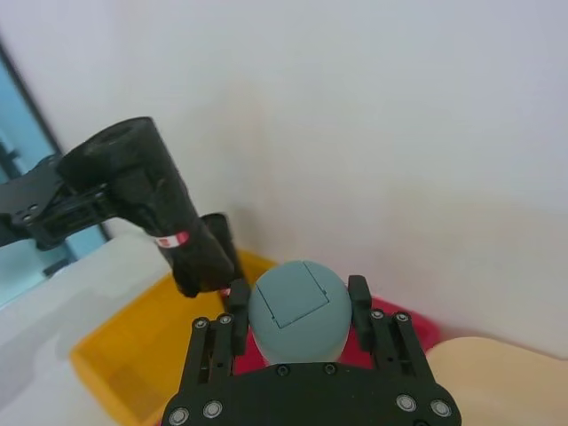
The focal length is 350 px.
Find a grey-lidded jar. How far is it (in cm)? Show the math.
Pixel: (302, 291)
Endpoints: (248, 314), (351, 309)
Span in pixels = √((351 − 248)² + (314 − 309)²) = 103 px
True span ≈ 4.5 cm
Depth = focal length × true span ÷ span in pixels = 350 × 4.5 ÷ 103 = 15.3 cm
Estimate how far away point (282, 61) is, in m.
0.306
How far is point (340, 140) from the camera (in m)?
0.312
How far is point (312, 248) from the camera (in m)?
0.419
